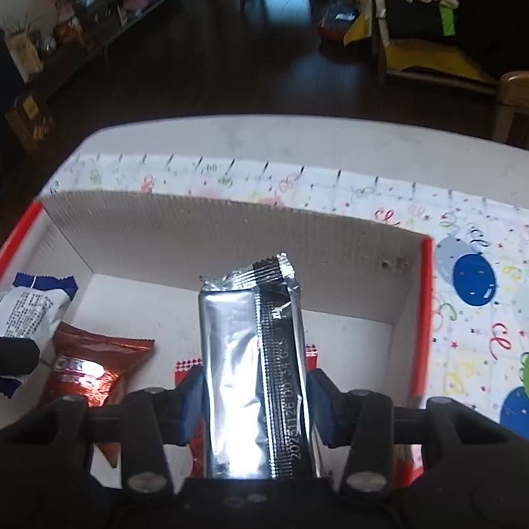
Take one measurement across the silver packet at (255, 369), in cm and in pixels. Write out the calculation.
Physical span ≈ 3.7 cm
Edges: (205, 375), (304, 364)
Span in the image = √((304 - 205)² + (375 - 364)²) = 100 px
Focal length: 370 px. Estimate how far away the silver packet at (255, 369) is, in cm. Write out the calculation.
Depth = focal length · physical span / span in the image = 370 · 3.7 / 100 = 13.7 cm
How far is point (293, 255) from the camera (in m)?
0.233
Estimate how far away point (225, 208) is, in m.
0.216
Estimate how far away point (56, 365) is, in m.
0.239
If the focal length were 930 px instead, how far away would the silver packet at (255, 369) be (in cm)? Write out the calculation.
Depth = focal length · physical span / span in the image = 930 · 3.7 / 100 = 34.4 cm
